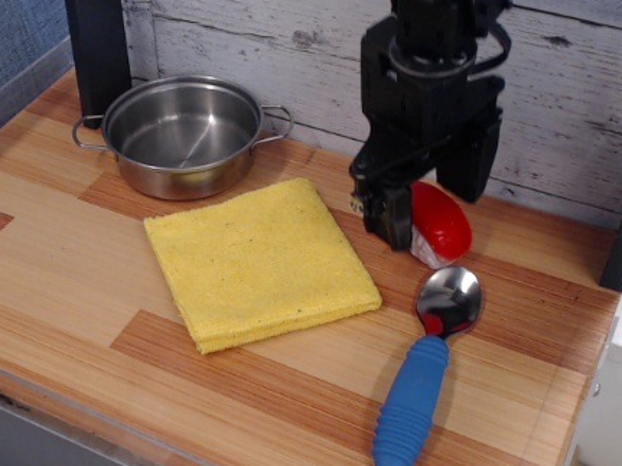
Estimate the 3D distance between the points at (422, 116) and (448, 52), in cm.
3.7
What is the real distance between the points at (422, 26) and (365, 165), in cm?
7.0
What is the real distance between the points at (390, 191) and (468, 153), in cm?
6.6
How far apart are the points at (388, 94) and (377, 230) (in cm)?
7.9
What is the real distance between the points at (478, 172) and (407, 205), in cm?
5.6
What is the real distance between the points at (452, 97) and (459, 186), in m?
0.09
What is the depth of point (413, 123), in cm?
42.7
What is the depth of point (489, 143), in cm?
46.2
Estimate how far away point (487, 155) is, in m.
0.47
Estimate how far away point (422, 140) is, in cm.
42.9
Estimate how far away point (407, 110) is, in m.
0.42
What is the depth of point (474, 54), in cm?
40.0
